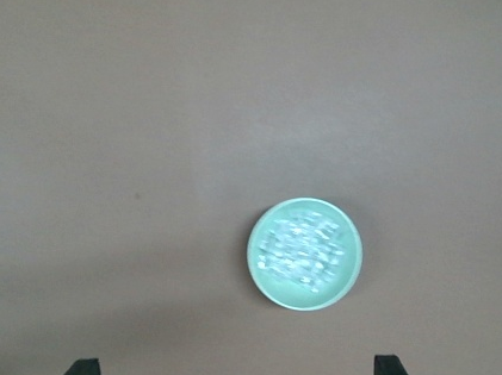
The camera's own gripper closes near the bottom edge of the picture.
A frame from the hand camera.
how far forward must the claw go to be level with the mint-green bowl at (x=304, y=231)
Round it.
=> Roughly 41 centimetres
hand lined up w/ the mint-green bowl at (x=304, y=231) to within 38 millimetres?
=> No
